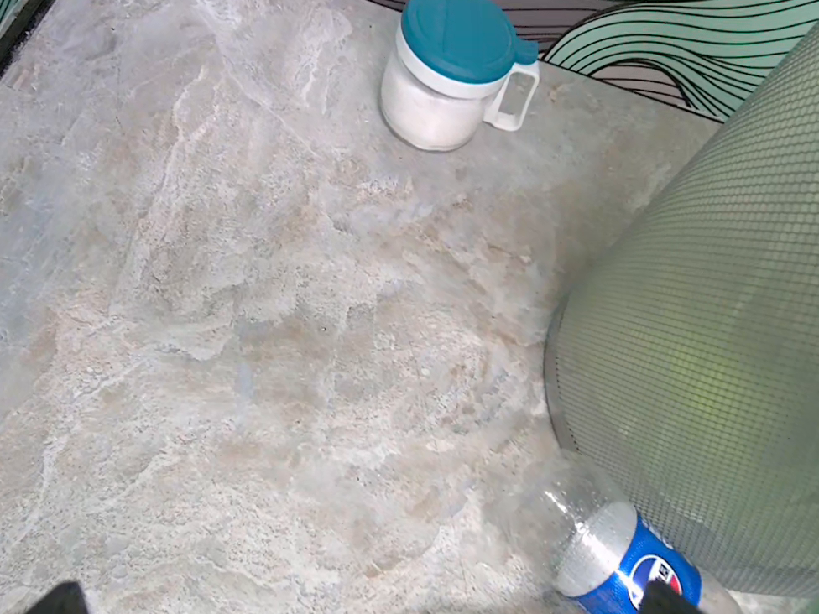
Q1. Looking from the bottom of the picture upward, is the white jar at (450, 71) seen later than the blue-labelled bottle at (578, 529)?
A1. Yes.

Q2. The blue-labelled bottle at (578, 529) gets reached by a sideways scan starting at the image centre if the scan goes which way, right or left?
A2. Right.

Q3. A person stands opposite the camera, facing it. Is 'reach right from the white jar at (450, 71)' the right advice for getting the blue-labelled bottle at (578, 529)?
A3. No.

